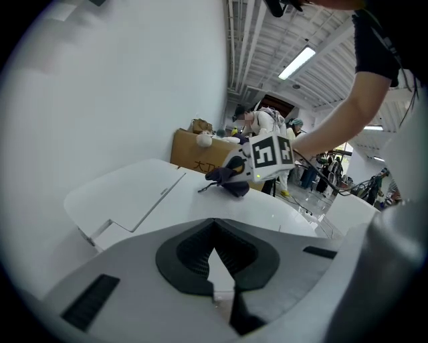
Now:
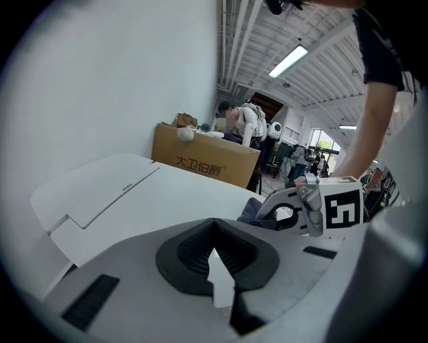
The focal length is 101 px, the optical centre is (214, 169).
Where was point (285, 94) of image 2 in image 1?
[295, 95]
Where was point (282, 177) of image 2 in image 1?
[295, 180]
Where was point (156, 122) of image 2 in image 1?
[175, 129]
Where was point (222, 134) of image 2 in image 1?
[238, 140]
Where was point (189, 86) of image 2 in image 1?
[203, 92]
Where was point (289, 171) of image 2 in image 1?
[301, 174]
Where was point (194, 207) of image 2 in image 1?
[224, 208]
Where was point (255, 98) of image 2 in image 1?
[266, 100]
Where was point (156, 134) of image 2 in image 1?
[175, 140]
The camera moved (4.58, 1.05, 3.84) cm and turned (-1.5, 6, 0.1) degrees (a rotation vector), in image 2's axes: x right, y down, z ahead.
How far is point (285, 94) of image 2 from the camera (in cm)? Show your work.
Same point in image 1: (295, 95)
Lens distortion: too large to triangulate
Depth by eye ≈ 271.1 cm
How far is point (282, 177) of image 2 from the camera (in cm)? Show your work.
Same point in image 1: (295, 180)
Lens distortion: too large to triangulate
Depth by eye ≈ 314.2 cm
